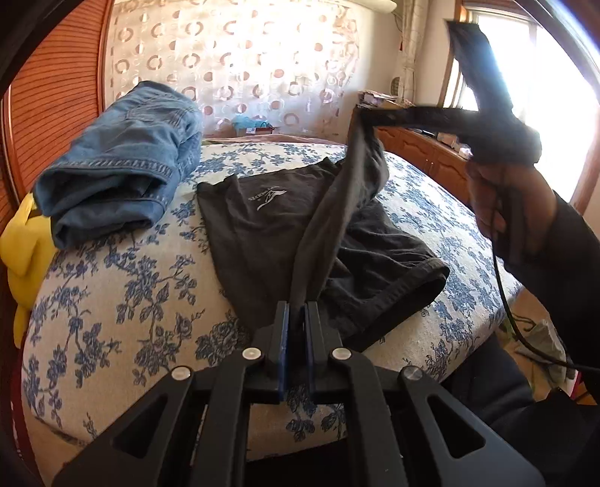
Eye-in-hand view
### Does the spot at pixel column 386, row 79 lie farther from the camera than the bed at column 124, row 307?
Yep.

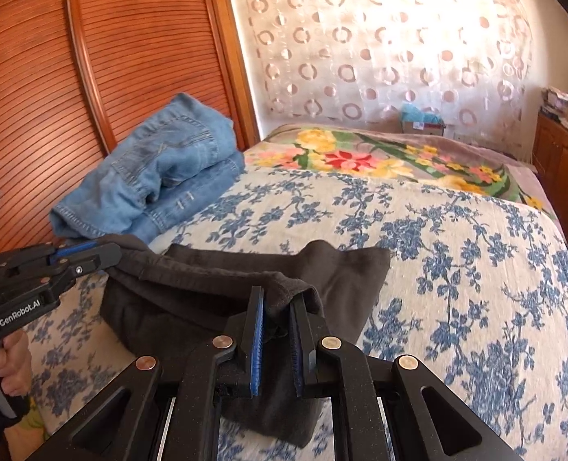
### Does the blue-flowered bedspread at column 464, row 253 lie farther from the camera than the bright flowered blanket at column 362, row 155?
Nope.

